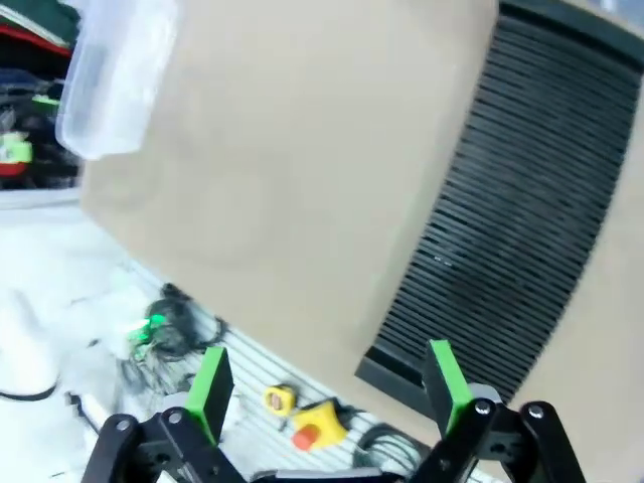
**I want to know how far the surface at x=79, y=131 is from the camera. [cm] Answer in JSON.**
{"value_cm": 58.7}

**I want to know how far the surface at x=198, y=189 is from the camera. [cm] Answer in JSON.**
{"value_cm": 54.4}

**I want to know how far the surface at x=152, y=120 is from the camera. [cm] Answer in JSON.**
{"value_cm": 58.4}

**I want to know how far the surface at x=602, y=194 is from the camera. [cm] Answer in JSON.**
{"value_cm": 28.7}

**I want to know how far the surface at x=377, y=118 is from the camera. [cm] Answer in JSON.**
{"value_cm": 40.7}

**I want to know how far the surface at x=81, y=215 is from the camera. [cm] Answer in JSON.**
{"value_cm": 163.7}

